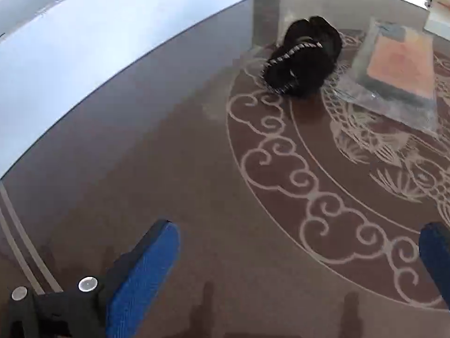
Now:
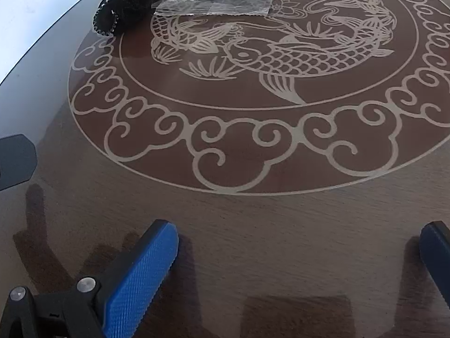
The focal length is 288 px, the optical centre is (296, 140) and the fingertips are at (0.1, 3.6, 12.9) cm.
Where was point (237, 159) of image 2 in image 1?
[426, 280]
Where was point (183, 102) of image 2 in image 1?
[379, 215]
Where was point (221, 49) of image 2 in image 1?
[403, 163]
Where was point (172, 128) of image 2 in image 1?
[373, 240]
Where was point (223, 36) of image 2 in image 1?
[402, 147]
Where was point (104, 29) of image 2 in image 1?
[272, 85]
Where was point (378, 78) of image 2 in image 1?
out of view
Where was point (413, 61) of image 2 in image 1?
out of view
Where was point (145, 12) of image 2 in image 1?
[312, 79]
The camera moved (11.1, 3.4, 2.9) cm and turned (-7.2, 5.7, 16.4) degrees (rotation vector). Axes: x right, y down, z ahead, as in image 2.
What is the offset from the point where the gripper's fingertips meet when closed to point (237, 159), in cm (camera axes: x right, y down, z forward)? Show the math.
Match in image 1: (426, 280)
Lens distortion: too large to triangulate
Estimated depth ≈ 13.5 cm
Right of the camera = (x - centre x) × depth / focal length = (237 - 296) × 13.5 / 288 = -2.8 cm
Down from the camera = (y - centre y) × depth / focal length = (159 - 140) × 13.5 / 288 = 0.9 cm
Offset = (right, down, depth) - fingertips = (-2.8, 0.9, 13.5) - (0.1, 3.6, 12.9) = (-2.9, -2.7, 0.6) cm
Between the fingers? no
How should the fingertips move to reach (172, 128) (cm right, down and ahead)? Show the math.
Match in image 1: (373, 240)
Lens distortion: too large to triangulate
Estimated depth ≈ 14.7 cm
Right of the camera ≈ -6.8 cm
Down from the camera ≈ -0.6 cm
Offset = (right, down, depth) - fingertips = (-6.8, -0.6, 14.7) - (0.1, 3.6, 12.9) = (-6.9, -4.2, 1.8) cm
Between the fingers? no
